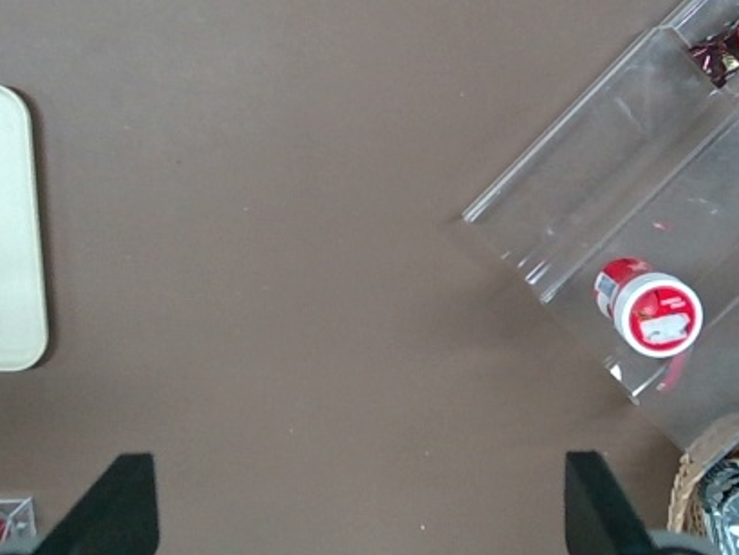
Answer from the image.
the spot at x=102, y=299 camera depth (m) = 0.645
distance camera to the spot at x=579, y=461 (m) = 0.132
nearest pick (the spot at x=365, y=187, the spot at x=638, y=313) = spot at x=638, y=313
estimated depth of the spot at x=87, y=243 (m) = 0.634
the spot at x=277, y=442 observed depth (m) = 0.661
